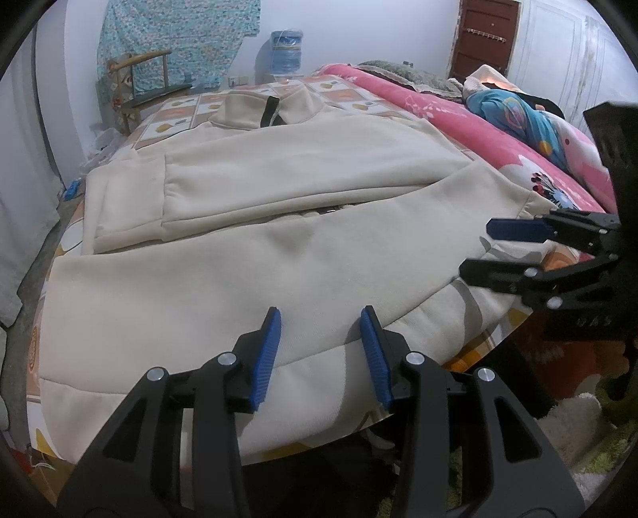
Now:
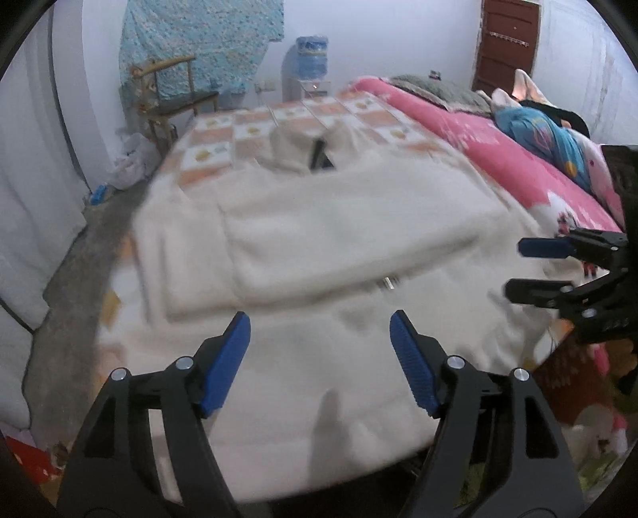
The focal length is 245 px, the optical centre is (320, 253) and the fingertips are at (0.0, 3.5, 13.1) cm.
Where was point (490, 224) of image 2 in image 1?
[452, 170]
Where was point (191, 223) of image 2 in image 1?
[135, 172]
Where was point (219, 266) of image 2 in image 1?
[153, 203]
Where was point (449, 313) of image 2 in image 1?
[402, 249]
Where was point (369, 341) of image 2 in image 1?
[307, 267]
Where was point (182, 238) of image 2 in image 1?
[123, 184]
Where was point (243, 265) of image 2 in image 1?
[174, 200]
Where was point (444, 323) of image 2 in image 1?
[396, 259]
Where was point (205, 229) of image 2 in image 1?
[147, 176]
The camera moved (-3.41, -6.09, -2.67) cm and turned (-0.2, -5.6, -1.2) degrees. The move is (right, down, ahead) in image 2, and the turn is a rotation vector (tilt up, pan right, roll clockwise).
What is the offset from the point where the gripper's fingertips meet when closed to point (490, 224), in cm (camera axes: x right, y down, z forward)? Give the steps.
Match in image 1: (452, 170)
Lens distortion: too large to triangulate
Depth by eye: about 26.1 cm
Right of the camera: about 22.0 cm
Down from the camera: about -3.7 cm
Offset = (right, down, depth) - fingertips = (22.0, -3.7, 26.1) - (0.0, 3.5, 13.1) = (22.0, -7.2, 13.0) cm
Is that point where the fingertips would close? no
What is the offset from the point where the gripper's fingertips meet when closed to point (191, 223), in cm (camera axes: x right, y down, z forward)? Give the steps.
Match in image 1: (135, 172)
Lens distortion: too large to triangulate
Depth by eye: about 25.0 cm
Right of the camera: about -14.7 cm
Down from the camera: about -3.4 cm
Offset = (right, down, depth) - fingertips = (-14.7, -3.4, 25.0) - (0.0, 3.5, 13.1) = (-14.7, -6.9, 11.9) cm
Is that point where the fingertips would close? no
